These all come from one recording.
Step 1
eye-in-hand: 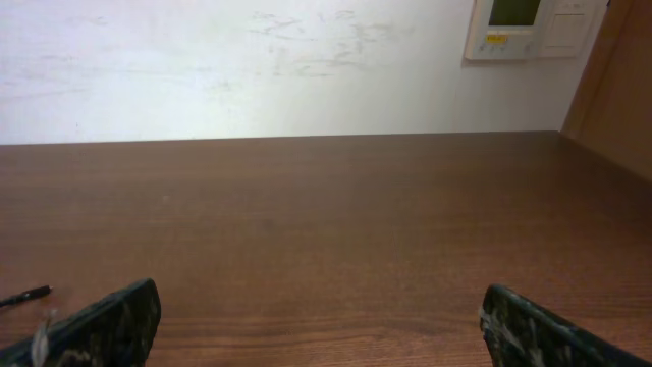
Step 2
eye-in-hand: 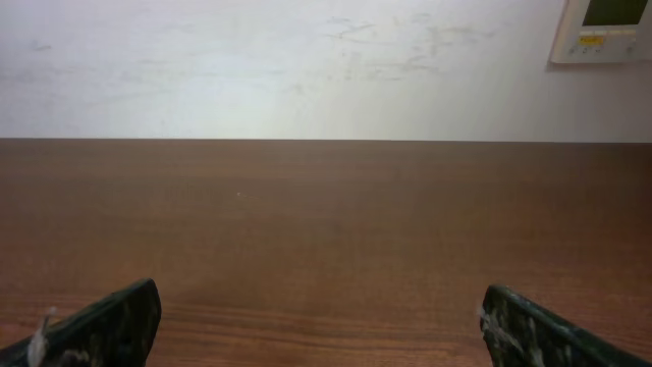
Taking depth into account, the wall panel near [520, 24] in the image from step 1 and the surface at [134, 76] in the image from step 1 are 65.2cm apart.
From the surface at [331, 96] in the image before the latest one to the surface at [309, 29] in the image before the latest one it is 11.8cm.
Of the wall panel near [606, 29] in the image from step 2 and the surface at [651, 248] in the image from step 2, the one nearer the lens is the surface at [651, 248] in the image from step 2.
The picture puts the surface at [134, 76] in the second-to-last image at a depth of 54.6cm.
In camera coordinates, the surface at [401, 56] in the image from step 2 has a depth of 54.7cm.
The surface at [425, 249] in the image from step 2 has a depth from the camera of 36.4cm.
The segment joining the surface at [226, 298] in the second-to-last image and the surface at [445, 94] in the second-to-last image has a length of 51.9cm.
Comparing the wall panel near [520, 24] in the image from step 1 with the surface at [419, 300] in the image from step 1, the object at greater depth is the wall panel near [520, 24] in the image from step 1.
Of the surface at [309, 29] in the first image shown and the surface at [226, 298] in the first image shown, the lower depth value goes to the surface at [226, 298] in the first image shown.
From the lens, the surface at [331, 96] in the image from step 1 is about 59.5cm away.
